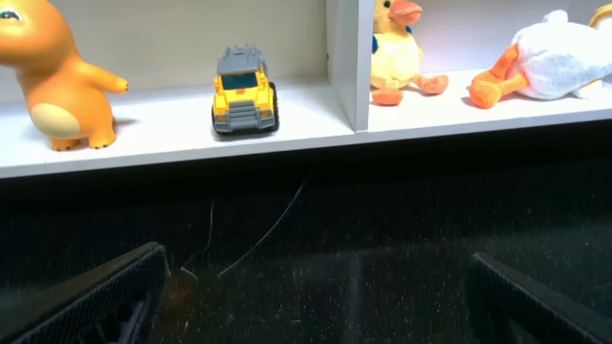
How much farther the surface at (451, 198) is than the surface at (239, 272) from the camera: 71 mm.
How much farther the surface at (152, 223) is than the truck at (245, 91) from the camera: 64 mm.
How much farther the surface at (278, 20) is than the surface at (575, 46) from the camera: 134 mm.
